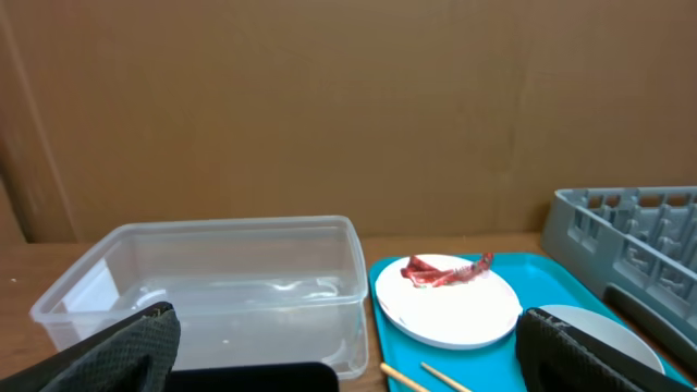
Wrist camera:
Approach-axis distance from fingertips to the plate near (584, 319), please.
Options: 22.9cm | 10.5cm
22.9cm
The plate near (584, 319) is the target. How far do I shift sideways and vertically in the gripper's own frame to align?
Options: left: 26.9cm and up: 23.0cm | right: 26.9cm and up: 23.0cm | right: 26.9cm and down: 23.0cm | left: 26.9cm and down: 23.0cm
right: 26.9cm and down: 23.0cm
